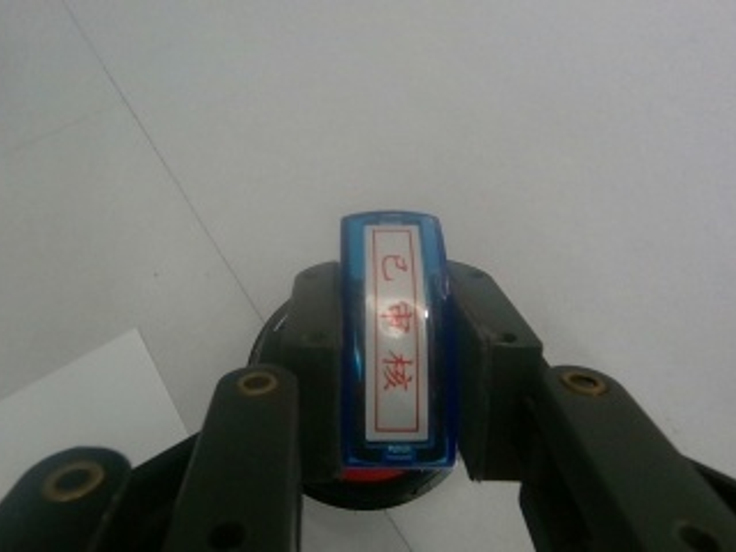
depth of the surface at (249, 173): 19.2 cm
the surface at (571, 31) distance from viewpoint: 23.4 cm
depth excess of the surface at (723, 42) over the surface at (589, 274): 5.4 cm
depth to the surface at (557, 146): 20.4 cm
distance from camera to the surface at (159, 175): 19.0 cm
the surface at (127, 403) z distance from camera: 15.2 cm
